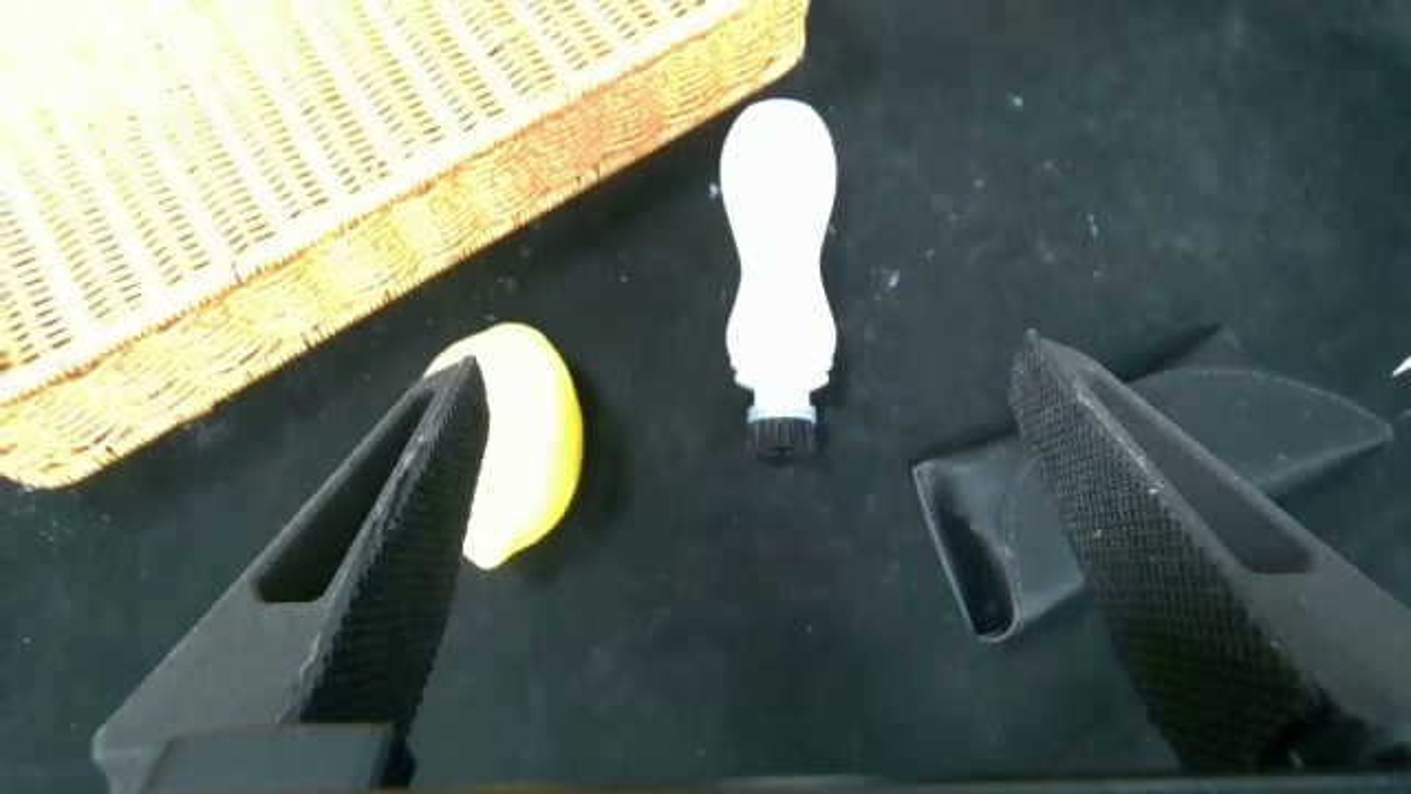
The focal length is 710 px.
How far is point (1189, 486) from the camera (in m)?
0.088
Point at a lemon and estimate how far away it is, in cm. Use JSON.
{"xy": [525, 442], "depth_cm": 24.6}
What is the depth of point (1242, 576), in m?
0.074
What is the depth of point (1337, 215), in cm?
33.6
